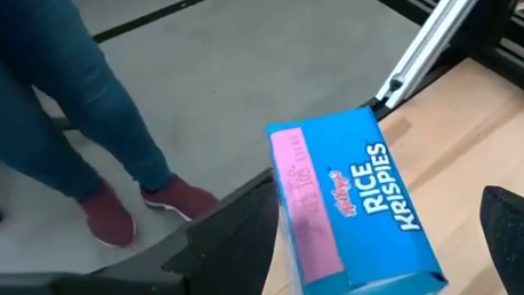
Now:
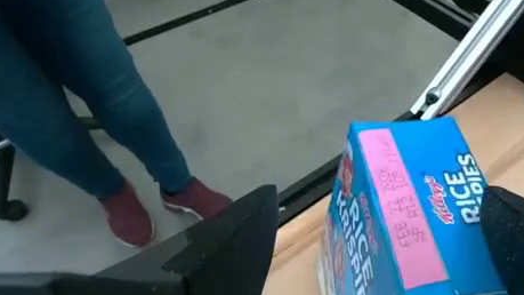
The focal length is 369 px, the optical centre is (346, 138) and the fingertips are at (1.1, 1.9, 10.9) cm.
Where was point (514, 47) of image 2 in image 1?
[474, 32]
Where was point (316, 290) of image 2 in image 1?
[287, 274]
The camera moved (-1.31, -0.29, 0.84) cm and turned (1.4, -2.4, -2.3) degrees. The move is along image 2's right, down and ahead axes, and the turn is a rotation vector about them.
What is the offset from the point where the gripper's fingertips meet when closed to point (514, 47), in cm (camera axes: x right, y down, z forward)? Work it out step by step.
In image 1: (474, 32)
Lens distortion: small
Corrected for the turn = (474, 32) rotated by (-1.4, 2.4, 2.3) degrees = (495, 46)
Shift in x = 495 - 514 = -19 px
Pixels from centre = 495 - 346 = 149 px
Depth = (focal length * move right - pixels from centre * move ahead) / shift = (369 * (-1.31) - 149 * 0.84) / (-19) = (-483.39 - 125.16) / (-19) = -608.55 / (-19) = 32.0 cm
Right of the camera = (x - centre x) * depth / focal length = (514 - 346) * 32.0 / 369 = 14.6 cm
Down from the camera = (y - centre y) * depth / focal length = (47 - 138) * 32.0 / 369 = -7.9 cm
Offset = (right, down, depth) - fingertips = (14.6, -7.9, 32.0) - (1.1, 1.9, 10.9) = (13.5, -9.8, 21.1) cm
Between the fingers? no
